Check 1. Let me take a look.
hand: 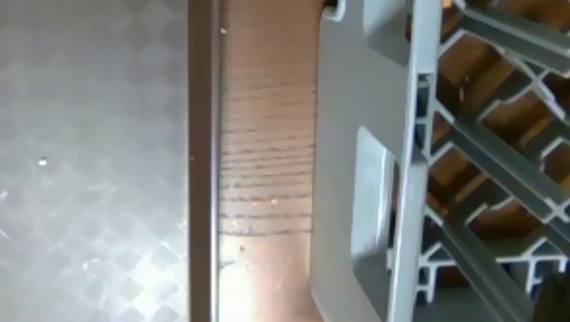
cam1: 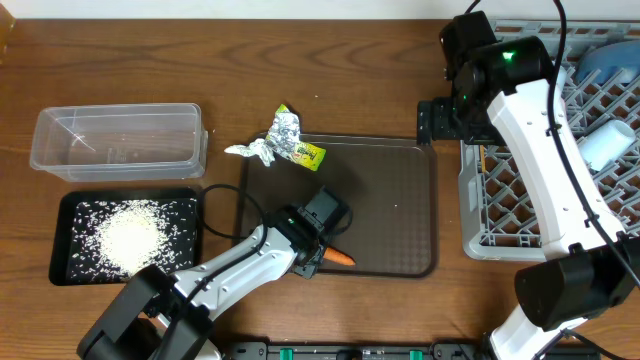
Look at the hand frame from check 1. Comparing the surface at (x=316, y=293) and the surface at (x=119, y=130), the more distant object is the surface at (x=316, y=293).
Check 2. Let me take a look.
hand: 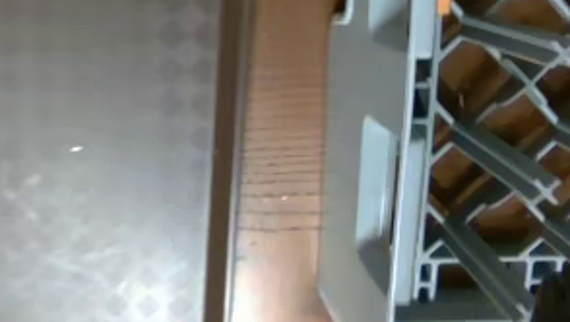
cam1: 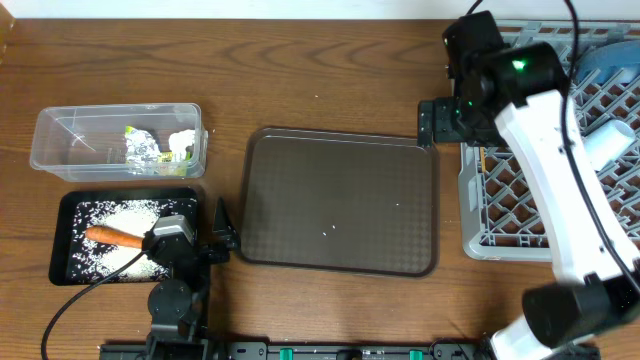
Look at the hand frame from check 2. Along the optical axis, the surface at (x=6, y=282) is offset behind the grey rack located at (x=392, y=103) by ten centimetres.
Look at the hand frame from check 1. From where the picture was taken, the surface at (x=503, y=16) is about twenty-six centimetres away.
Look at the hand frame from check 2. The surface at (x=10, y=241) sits thirty-three centimetres from the camera.
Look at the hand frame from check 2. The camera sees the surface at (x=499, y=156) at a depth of twenty-eight centimetres.
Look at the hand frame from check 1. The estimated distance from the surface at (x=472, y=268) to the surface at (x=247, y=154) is eleven centimetres.
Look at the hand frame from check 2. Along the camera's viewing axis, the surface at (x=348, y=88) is twenty-nine centimetres out.
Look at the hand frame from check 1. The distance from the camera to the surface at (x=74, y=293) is thirty-two centimetres.
